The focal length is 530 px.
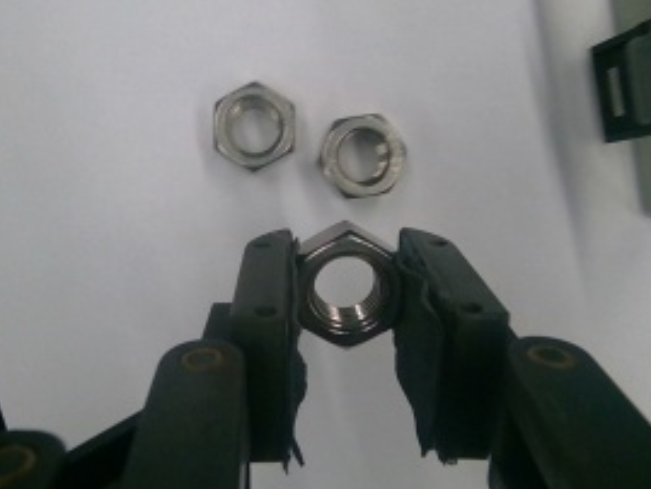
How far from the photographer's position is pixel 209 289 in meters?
0.15

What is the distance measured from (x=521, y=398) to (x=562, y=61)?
0.387ft

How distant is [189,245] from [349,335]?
0.06 metres

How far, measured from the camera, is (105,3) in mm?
137

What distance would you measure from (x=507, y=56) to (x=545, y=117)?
2.0cm

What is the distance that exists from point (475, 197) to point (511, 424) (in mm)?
91

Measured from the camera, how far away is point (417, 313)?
0.09 m

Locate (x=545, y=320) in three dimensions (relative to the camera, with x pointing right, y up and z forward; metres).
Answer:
(0.065, -0.023, 0.158)

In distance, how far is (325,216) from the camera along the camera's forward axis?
0.15 meters

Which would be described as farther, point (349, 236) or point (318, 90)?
point (318, 90)

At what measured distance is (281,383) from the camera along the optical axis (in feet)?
0.24

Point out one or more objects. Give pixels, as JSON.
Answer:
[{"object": "steel hex nut", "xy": [344, 298]}]

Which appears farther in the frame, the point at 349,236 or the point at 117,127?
the point at 117,127

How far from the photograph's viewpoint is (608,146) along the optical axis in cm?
15.4

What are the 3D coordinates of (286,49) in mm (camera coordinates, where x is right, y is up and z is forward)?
(-11, 53, 143)

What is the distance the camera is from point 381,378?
15.5cm

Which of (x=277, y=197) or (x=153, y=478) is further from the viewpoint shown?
(x=277, y=197)

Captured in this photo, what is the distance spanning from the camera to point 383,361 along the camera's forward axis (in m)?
0.15
